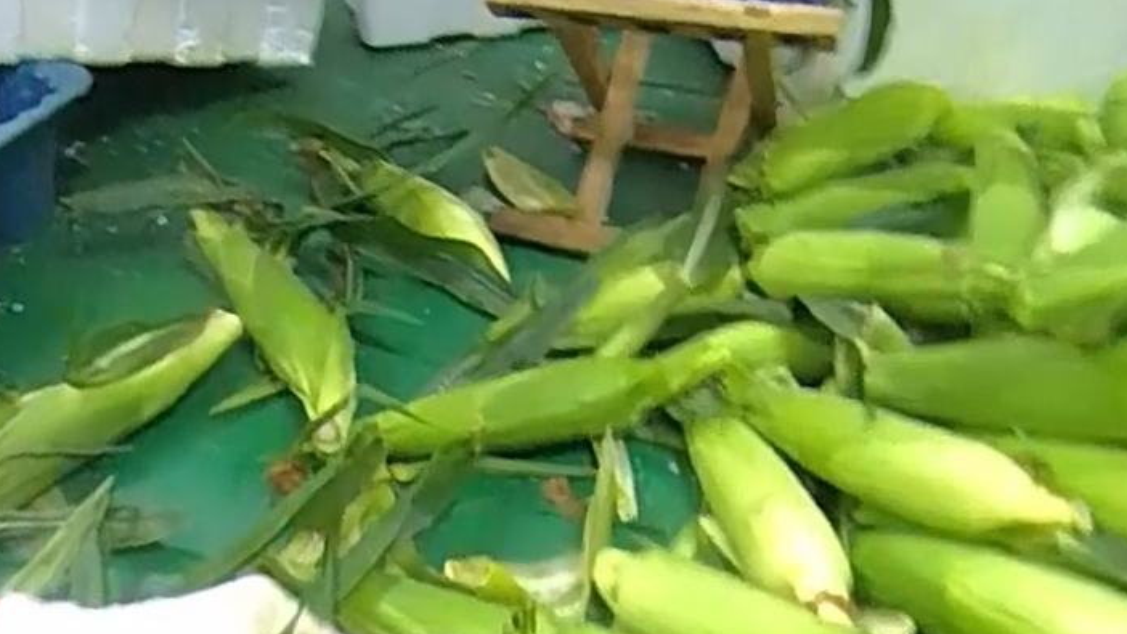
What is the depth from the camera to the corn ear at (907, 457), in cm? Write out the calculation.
Edges: (734, 406), (1088, 526)
Physical size across the view ≈ 23.1 cm
Apparent size = √((1088 − 734)² + (526 − 406)²) = 374 px
Focal length ≈ 1070 px
Depth = focal length × physical size ÷ apparent size = 1070 × 23.1 ÷ 374 = 66.1 cm
